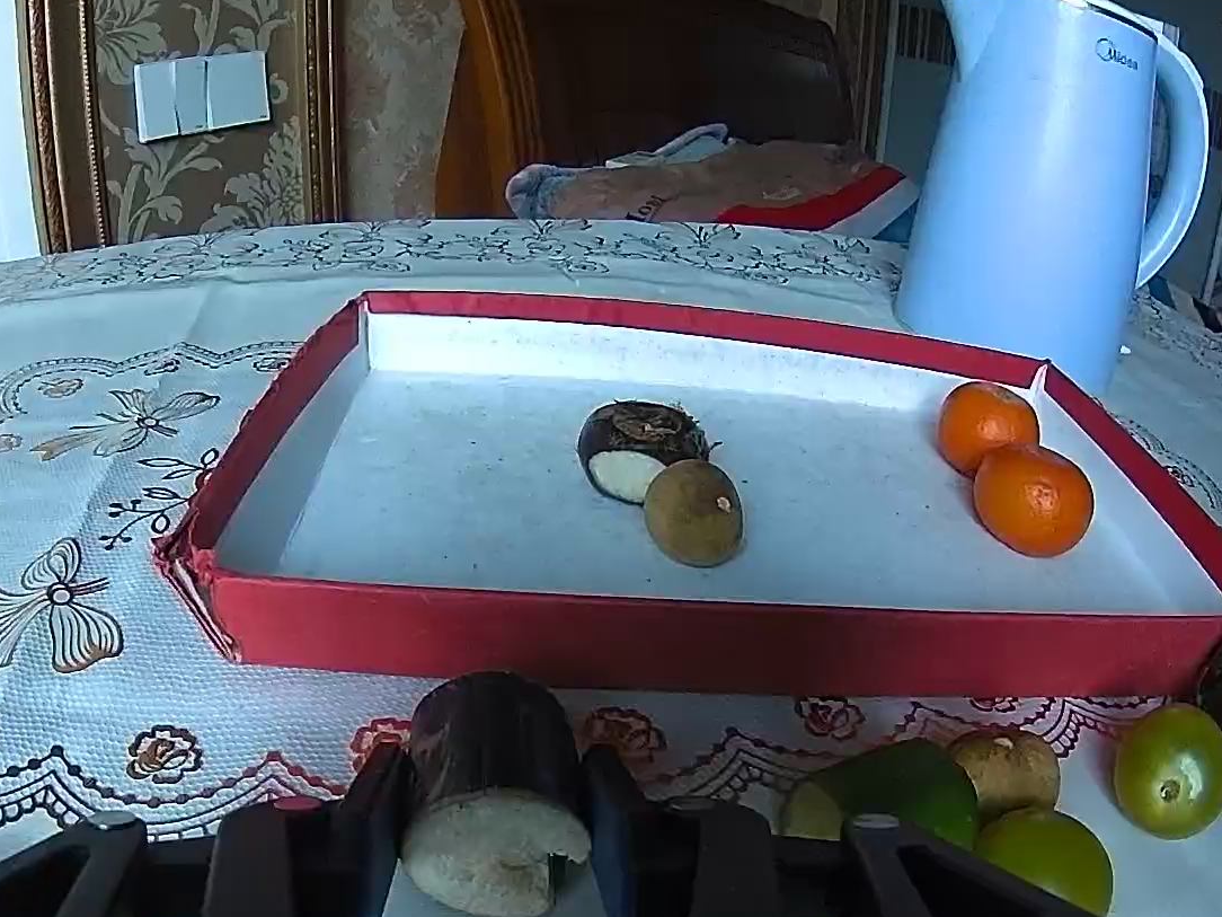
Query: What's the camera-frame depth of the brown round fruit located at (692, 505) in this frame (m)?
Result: 0.230 m
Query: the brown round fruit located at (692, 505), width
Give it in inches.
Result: 1.1 in
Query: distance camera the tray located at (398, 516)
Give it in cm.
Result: 25.9 cm
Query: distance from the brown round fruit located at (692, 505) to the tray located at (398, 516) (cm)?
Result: 8.9 cm
